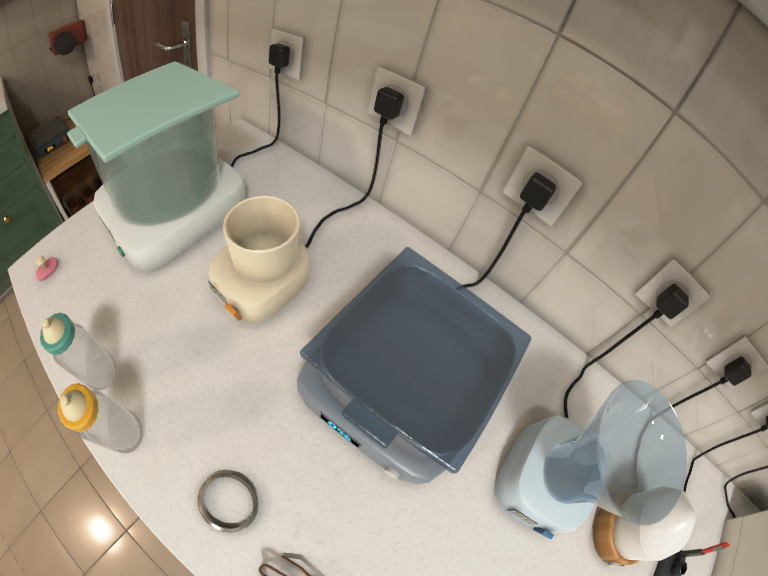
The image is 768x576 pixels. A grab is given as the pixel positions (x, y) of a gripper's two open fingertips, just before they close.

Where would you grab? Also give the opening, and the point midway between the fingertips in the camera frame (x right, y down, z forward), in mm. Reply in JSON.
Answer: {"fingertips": [[223, 465], [235, 541]], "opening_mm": 90, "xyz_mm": [-172, 238, 315]}

